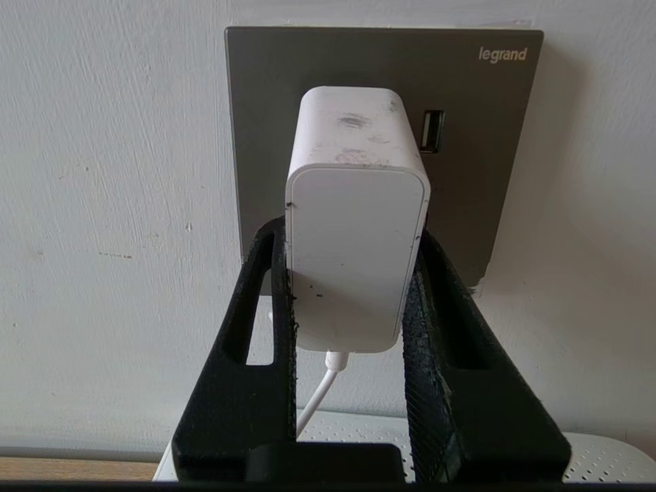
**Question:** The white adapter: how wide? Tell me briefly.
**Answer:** Approximately 3.1 centimeters.

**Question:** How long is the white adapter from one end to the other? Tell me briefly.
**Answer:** Somewhere around 7.3 centimeters.

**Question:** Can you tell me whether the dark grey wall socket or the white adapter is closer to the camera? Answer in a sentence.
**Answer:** The nearer one is the white adapter.

